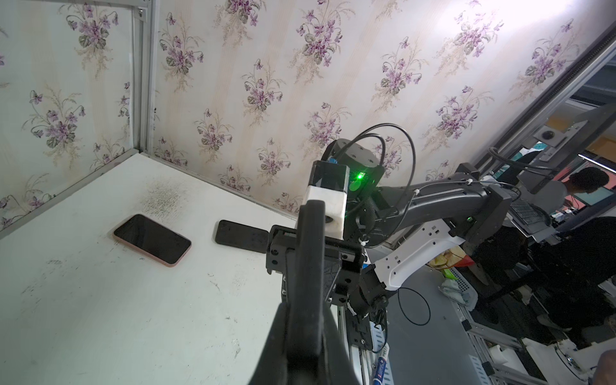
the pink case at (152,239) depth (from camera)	49.8 cm
